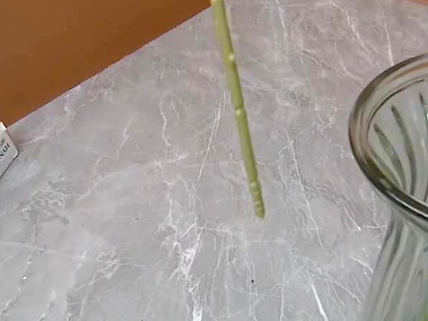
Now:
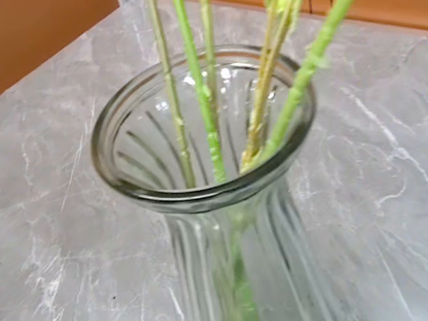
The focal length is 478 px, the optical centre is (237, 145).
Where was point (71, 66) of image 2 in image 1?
[209, 30]
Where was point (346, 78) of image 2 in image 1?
out of view
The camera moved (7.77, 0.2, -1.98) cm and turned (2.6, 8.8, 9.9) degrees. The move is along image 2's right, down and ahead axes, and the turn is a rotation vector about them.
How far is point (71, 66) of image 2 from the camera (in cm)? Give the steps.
Match in image 1: (209, 30)
Lens distortion: small, but non-square pixels can throw off triangulation
Estimated depth ≈ 72.0 cm
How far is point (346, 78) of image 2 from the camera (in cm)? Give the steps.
Match in image 1: out of view, so can't triangulate
Estimated depth ≈ 56.7 cm
